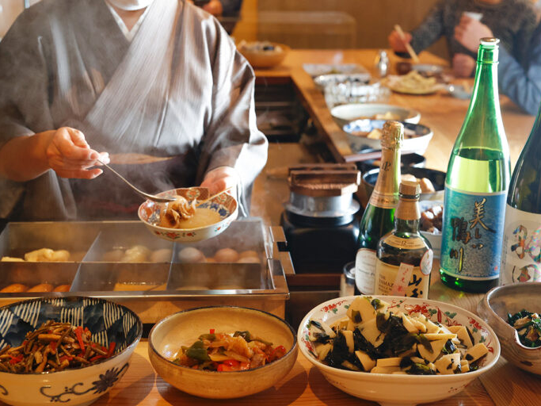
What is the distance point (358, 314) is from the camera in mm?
866

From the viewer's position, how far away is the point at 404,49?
12.2 ft

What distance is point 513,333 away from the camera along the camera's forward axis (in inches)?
33.7

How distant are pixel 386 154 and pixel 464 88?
200 cm

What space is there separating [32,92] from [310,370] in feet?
3.23

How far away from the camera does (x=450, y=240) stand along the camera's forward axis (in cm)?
112

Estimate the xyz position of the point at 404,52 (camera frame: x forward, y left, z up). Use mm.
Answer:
(3759, -869, 975)

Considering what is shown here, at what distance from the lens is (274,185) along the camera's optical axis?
2008 mm

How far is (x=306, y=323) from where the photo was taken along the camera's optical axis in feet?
2.95

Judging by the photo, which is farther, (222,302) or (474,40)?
(474,40)

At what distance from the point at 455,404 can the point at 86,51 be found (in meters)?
1.17

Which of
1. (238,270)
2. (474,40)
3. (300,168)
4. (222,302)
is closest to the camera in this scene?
(222,302)

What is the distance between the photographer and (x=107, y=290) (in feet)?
4.19

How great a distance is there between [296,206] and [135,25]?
2.08 feet

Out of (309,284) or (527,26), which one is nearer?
(309,284)

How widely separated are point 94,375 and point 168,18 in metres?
0.99

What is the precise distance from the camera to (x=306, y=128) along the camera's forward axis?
2.42 metres

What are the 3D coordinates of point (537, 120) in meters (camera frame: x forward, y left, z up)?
(1.07, -0.49, 0.15)

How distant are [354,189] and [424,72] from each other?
1839 mm

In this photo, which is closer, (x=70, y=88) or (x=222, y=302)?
(x=222, y=302)

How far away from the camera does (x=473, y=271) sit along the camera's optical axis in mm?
1110

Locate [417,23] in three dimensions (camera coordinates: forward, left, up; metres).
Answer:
(5.53, -1.41, 1.71)

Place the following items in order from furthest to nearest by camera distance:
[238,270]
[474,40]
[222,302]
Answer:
[474,40] → [238,270] → [222,302]
